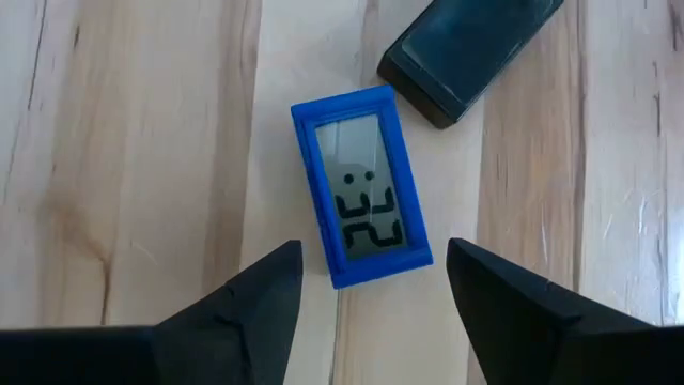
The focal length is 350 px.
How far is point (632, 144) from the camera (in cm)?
14.1
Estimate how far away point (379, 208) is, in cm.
11.5
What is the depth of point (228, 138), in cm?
12.6
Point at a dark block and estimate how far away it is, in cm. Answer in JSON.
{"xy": [445, 59], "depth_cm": 11.8}
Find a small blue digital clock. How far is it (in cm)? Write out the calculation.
Pixel: (347, 127)
Edges: (340, 95), (383, 276)
Span in the image = √((383 − 340)² + (276 − 95)²) = 186 px
Actual span ≈ 6.0 cm
Depth = focal length × actual span ÷ span in the image = 350 × 6.0 ÷ 186 = 11.3 cm
